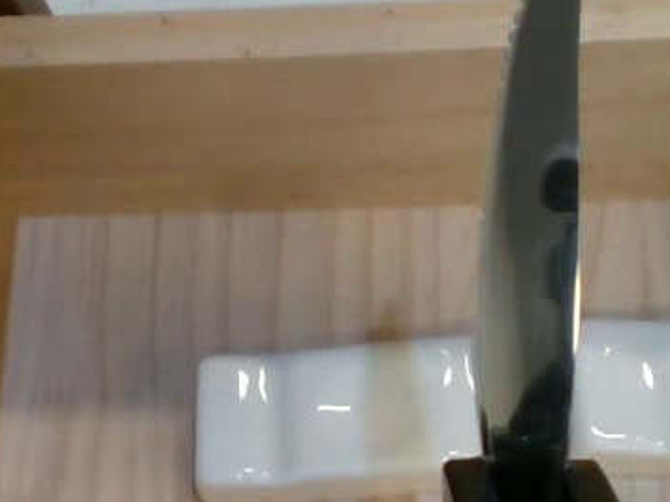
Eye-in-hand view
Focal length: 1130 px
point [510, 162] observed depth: 6.1 inches
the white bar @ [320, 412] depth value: 12.6 inches
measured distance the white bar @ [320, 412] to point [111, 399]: 2.8 inches
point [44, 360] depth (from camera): 14.0 inches
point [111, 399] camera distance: 13.7 inches
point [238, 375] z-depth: 13.0 inches
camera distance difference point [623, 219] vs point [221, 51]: 2.6 inches
